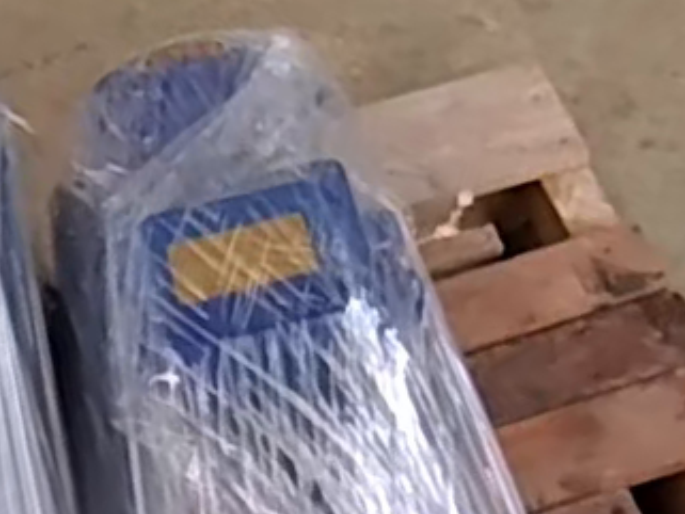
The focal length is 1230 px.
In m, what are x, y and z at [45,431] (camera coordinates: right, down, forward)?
(-0.161, 0.094, 0.664)

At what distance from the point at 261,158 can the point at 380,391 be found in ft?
0.541

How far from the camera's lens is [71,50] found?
1247 millimetres

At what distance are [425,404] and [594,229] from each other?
0.439 m

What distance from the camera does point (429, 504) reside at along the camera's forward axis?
55.9cm

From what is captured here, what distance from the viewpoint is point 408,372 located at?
58.4cm

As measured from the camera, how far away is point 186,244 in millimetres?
610

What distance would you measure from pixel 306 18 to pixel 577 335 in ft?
1.700

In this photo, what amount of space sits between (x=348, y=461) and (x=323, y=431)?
18 mm

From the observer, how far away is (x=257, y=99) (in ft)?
2.397

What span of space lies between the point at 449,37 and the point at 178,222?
0.682 metres

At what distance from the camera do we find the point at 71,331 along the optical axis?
71.6 centimetres

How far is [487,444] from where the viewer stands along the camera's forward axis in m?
0.589

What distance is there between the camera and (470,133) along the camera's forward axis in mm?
1035

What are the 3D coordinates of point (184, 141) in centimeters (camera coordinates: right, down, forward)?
(-9.0, -6.5, 69.1)

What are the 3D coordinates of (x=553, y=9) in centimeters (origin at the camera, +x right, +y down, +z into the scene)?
(21.5, -25.3, 125.2)

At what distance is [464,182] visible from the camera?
1019 mm
